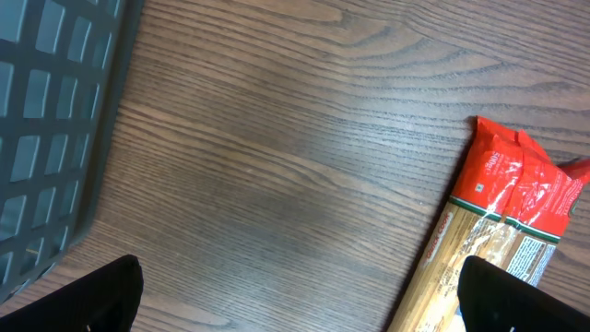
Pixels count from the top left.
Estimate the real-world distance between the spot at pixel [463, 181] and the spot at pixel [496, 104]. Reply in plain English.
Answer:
Around 6.9 centimeters, point to point.
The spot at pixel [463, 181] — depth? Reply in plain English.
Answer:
Approximately 23.0 centimeters.
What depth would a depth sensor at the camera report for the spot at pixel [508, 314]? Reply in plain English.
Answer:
I'd estimate 7.1 centimeters.
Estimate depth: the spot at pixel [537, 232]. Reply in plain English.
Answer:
It's roughly 20.9 centimeters from the lens.
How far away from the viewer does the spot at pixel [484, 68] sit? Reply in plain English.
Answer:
About 23.6 centimeters.
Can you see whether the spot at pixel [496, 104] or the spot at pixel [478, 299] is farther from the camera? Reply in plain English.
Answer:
the spot at pixel [496, 104]
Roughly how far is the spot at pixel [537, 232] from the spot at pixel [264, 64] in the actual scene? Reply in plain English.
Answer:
Somewhere around 23.9 centimeters.
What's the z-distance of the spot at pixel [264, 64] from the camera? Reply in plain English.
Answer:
It's about 24.5 centimeters away.
